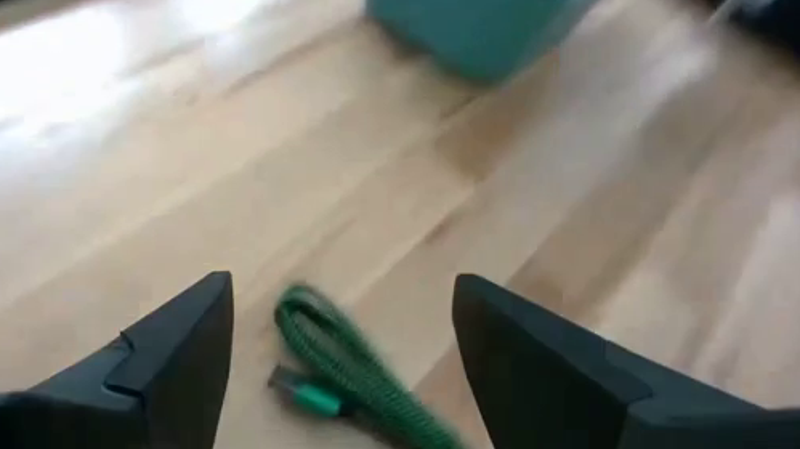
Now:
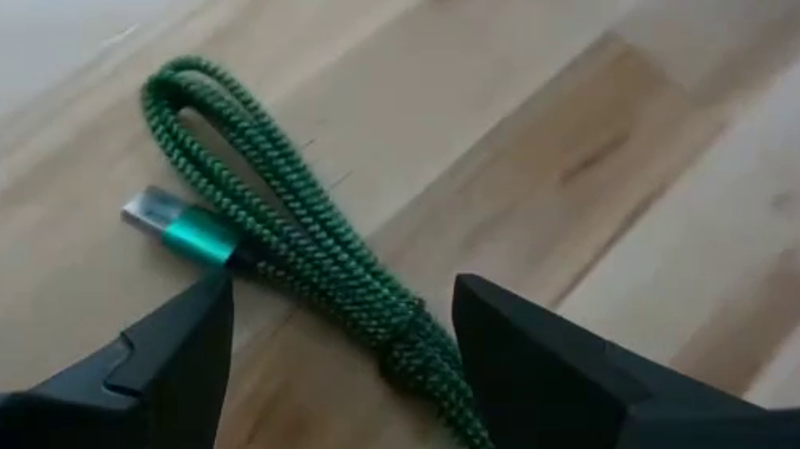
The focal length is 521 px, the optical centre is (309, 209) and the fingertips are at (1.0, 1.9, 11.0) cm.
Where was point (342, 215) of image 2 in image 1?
[396, 375]
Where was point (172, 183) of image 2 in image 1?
[292, 360]
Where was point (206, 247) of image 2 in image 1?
[323, 403]
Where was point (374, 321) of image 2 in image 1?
[427, 443]
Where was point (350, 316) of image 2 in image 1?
[412, 441]
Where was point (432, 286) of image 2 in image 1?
[459, 418]
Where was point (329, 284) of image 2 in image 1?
[397, 422]
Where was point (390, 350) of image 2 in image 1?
out of view
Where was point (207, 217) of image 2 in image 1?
[321, 382]
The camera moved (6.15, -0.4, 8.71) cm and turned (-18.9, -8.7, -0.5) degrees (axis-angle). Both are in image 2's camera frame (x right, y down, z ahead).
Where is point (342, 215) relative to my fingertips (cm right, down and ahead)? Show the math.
In image 1: (396, 375)
Lens distortion: small
Without the rotation = (396, 375) rotated by (18.9, 8.7, 0.5) degrees = (474, 201)
Disparity in x = 474 - 342 = 132 px
Pixels from centre = 474 - 309 = 165 px
Depth = (focal length * move right - pixels from centre * move ahead) / disparity = (521 * 6.15 - 165 * 8.71) / 132 = (3204.15 - 1437.15) / 132 = 1767 / 132 = 13.4 cm
Right of the camera = (x - centre x) * depth / focal length = (342 - 309) * 13.4 / 521 = 0.8 cm
Down from the camera = (y - centre y) * depth / focal length = (215 - 209) * 13.4 / 521 = 0.2 cm
From the fingertips = (right, down, depth) - fingertips = (0.8, 0.2, 13.4) - (1.0, 1.9, 11.0) = (-0.2, -1.7, 2.4) cm
Between the fingers? no
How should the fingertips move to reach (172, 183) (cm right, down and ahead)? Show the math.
In image 1: (292, 360)
Lens distortion: small
Without the rotation = (292, 360) rotated by (18.9, 8.7, 0.5) degrees = (371, 184)
Disparity in x = 371 - 172 = 199 px
Pixels from centre = 371 - 309 = 62 px
Depth = (focal length * move right - pixels from centre * move ahead) / disparity = (521 * 6.15 - 62 * 8.71) / 199 = (3204.15 - 540.02) / 199 = 2664.13 / 199 = 13.4 cm
Right of the camera = (x - centre x) * depth / focal length = (172 - 309) * 13.4 / 521 = -3.5 cm
Down from the camera = (y - centre y) * depth / focal length = (183 - 209) * 13.4 / 521 = -0.7 cm
From the fingertips = (right, down, depth) - fingertips = (-3.5, -0.7, 13.4) - (1.0, 1.9, 11.0) = (-4.5, -2.6, 2.4) cm
Between the fingers? no
